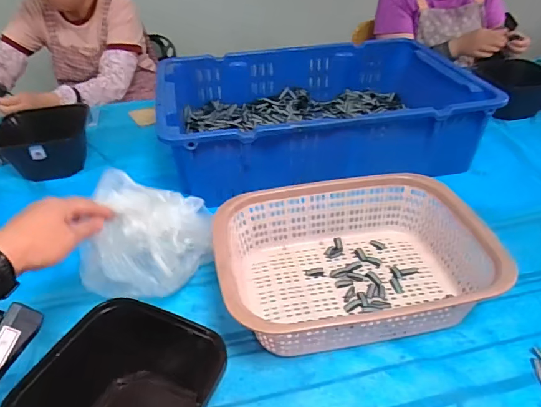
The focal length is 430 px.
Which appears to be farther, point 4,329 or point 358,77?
point 358,77

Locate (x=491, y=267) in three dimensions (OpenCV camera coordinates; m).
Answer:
(0.295, 0.085, 0.570)

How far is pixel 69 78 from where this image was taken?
1411 millimetres

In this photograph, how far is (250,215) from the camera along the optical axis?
0.69 m

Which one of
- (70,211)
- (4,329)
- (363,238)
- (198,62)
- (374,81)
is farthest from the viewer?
(374,81)

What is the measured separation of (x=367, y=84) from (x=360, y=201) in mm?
548

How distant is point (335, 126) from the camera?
76.9 centimetres

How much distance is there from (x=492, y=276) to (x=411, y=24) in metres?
1.13

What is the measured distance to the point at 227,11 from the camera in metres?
2.64

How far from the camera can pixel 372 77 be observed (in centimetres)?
114.4

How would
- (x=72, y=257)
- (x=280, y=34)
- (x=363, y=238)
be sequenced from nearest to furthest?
(x=72, y=257) < (x=363, y=238) < (x=280, y=34)

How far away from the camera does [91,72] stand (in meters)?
1.37

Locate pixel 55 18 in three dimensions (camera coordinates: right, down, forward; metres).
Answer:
(-0.672, -0.577, 1.336)

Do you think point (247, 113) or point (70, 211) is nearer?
point (70, 211)

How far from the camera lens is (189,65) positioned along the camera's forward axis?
3.414ft

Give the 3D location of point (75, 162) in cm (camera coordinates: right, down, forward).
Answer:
(-42.6, -8.9, 93.3)

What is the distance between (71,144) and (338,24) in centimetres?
206.8

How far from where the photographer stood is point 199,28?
2.70 metres

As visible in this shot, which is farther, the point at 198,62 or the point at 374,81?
the point at 374,81

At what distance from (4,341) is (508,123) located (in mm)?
1107

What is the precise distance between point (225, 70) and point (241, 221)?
0.54 meters

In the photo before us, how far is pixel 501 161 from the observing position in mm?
912

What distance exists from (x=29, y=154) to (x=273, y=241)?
1.744 ft
